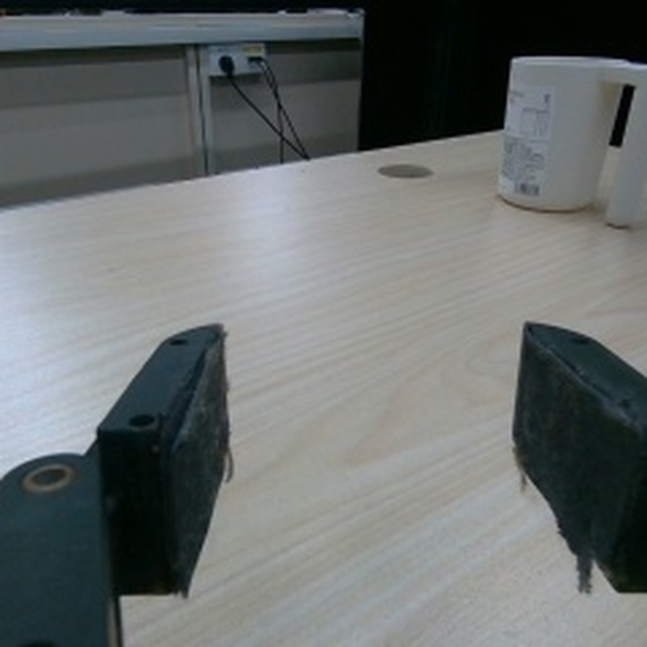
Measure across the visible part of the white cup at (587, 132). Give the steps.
True size: about 9.7 cm
Opposite edges: (577, 208), (597, 58)
Apparent size = sqrt((597 - 577)^2 + (208 - 58)^2) = 151 px
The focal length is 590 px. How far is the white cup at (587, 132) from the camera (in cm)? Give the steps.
Distance from the camera = focal length * true size / apparent size = 590 * 9.7 / 151 = 37.9 cm
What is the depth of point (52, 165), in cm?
144.0
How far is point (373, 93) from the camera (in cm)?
146.3
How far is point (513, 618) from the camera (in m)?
0.142
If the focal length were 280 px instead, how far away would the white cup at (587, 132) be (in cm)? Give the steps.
Distance from the camera = focal length * true size / apparent size = 280 * 9.7 / 151 = 18.0 cm
